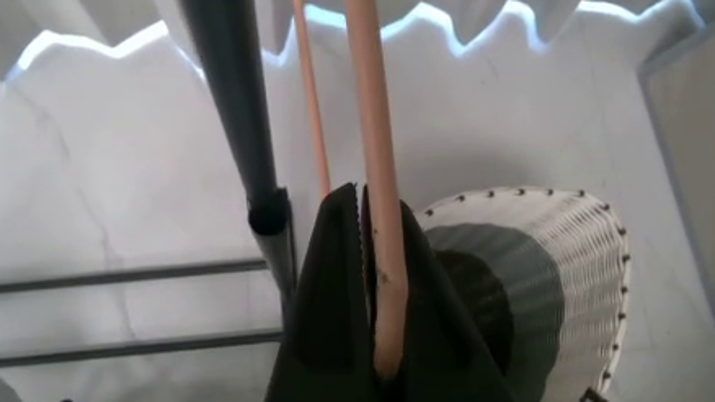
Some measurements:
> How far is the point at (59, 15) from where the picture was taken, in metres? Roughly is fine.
about 1.01 m
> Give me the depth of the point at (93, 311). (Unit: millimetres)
about 984 mm
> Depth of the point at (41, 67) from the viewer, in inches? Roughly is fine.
about 43 in
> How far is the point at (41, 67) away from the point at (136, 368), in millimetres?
about 671 mm
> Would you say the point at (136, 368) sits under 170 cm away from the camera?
yes
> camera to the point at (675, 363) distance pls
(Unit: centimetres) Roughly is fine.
about 108 cm
